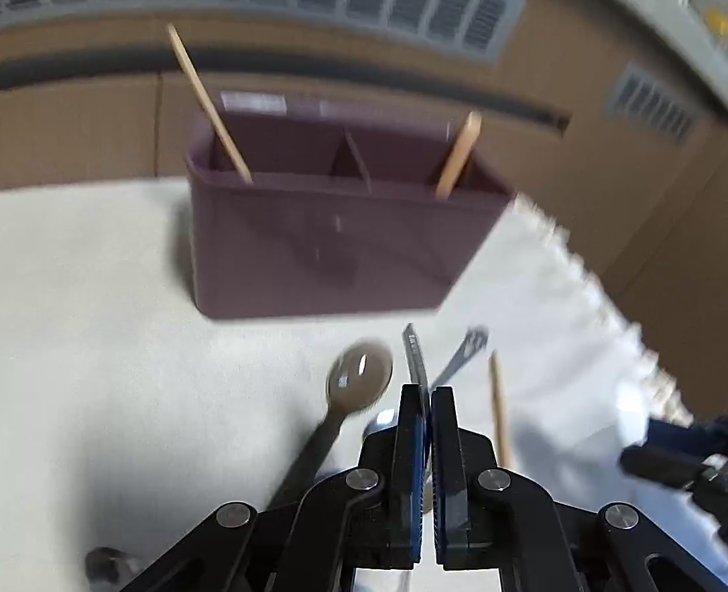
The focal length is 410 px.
> please estimate depth for the point at x=476, y=362
A. 779 mm B. 464 mm C. 164 mm D. 276 mm
D.
> Estimate the camera's range to the point at x=269, y=146.
A. 121 mm B. 476 mm C. 239 mm D. 61 mm
C.
> The point at x=637, y=86 from the point at x=427, y=149, distance?
A. 77 mm B. 35 mm C. 169 mm D. 370 mm
D.
> Depth-wise, which is further back, the point at x=136, y=93 or the point at x=569, y=193?
A. the point at x=136, y=93 B. the point at x=569, y=193
B.
> Report the depth value at the point at x=427, y=149.
A. 437 mm B. 274 mm
B.
> What distance separates the point at x=295, y=278 from the camera?
A. 235 mm B. 62 mm C. 459 mm D. 120 mm
A.
